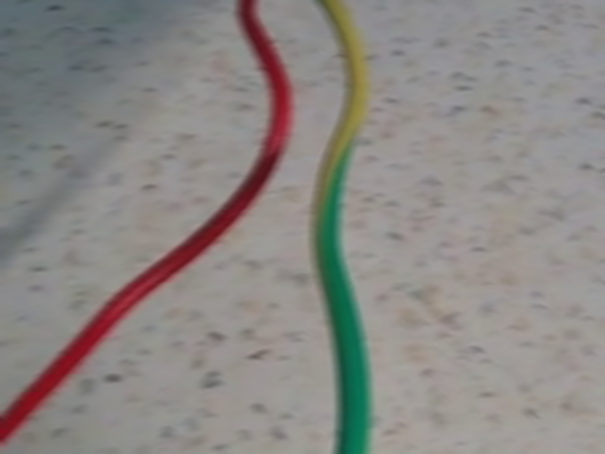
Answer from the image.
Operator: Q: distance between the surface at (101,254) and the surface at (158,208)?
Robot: The distance is about 1.7 centimetres.
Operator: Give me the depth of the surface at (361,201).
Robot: About 21.9 centimetres from the camera.
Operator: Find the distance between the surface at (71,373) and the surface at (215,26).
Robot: Around 9.9 centimetres.
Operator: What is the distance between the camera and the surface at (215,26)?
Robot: Looks like 23.6 centimetres.
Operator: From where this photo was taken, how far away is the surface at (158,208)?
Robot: Depth: 21.0 centimetres.
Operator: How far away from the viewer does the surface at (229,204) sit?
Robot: Approximately 21.3 centimetres.
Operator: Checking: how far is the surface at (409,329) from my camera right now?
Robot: The depth is 20.6 centimetres.
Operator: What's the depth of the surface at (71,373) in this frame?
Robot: Looks like 19.0 centimetres.
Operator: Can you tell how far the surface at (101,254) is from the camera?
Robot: About 20.3 centimetres.
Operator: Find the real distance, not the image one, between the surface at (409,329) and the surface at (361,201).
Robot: It comes to 3.4 centimetres.
